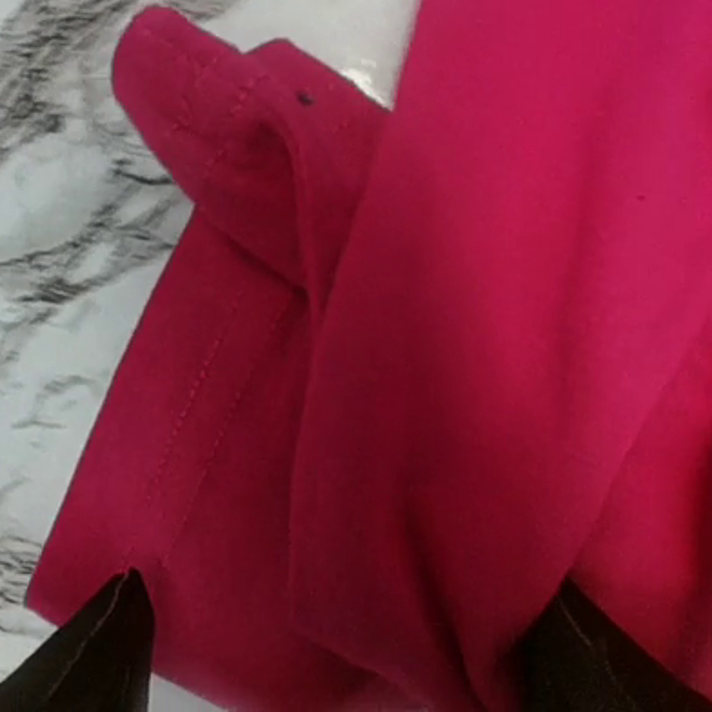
<question>How far do the fingertips need to slide left or right to match up with the clothing at column 585, row 347?
(a) 3.8 cm right
(b) 3.8 cm left</question>
<answer>a</answer>
<question>What is the remaining forward travel for the fingers to reach the clothing at column 585, row 347?
(a) 1.3 cm
(b) 2.4 cm</question>
<answer>a</answer>
<question>Up or down, in the image from the gripper's camera, to point the fingers at the clothing at column 585, row 347?
(a) up
(b) down</question>
<answer>a</answer>
